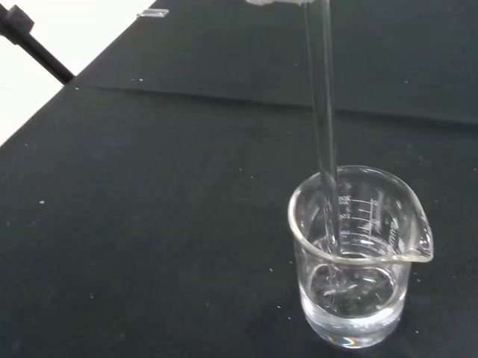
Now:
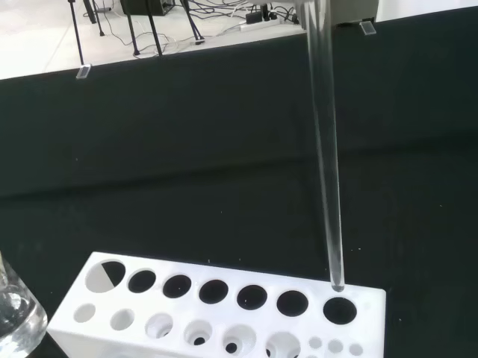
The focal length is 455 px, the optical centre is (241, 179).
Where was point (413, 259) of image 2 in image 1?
out of view
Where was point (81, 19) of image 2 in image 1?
out of view
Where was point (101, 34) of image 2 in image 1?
out of view
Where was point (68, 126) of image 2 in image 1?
[389, 39]
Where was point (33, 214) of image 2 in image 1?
[357, 142]
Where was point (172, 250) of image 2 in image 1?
out of view
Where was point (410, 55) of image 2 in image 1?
out of view
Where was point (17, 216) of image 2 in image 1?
[335, 140]
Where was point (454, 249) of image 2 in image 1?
out of view
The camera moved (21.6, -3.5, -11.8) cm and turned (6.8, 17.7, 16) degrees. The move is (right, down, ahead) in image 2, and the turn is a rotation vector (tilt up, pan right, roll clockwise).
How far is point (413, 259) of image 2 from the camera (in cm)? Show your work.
Same point in image 1: out of view, so can't triangulate
Depth ~ 43.3 cm
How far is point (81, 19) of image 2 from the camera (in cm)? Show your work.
Same point in image 1: out of view, so can't triangulate
Depth ~ 291.5 cm
